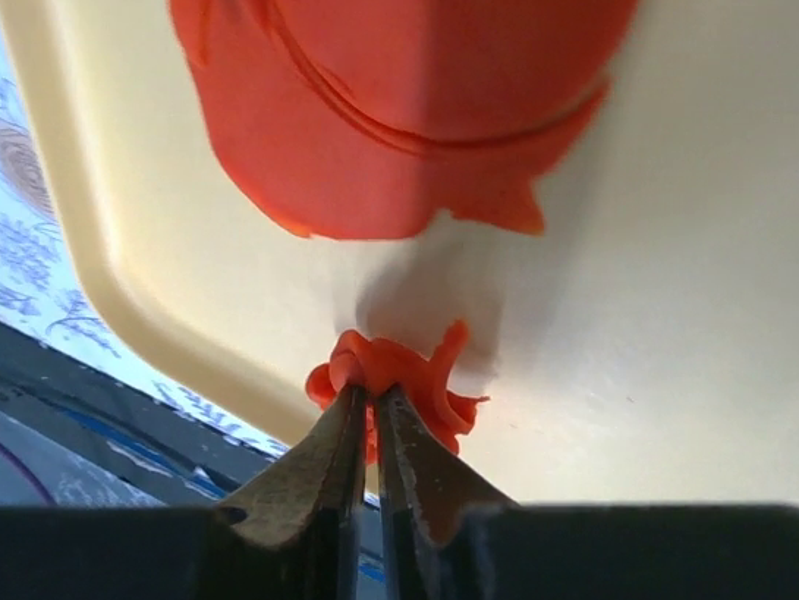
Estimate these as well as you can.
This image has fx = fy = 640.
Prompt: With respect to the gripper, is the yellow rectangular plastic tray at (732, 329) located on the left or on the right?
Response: right

